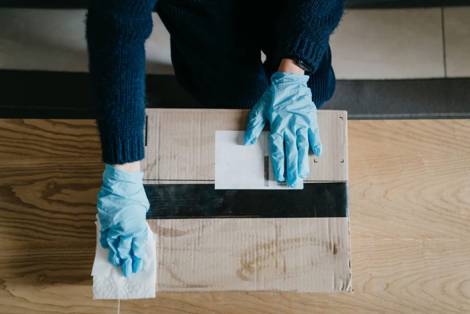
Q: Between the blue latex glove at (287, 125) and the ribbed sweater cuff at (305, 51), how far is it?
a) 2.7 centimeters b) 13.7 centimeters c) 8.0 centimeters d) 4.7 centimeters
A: b
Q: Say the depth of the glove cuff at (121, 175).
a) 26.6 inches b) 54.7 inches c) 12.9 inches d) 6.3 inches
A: a
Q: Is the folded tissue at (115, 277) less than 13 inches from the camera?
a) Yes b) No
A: b
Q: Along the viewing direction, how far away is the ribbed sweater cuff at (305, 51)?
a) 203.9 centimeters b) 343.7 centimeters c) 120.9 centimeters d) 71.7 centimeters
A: d
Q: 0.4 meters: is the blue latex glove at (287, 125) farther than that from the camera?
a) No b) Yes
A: b
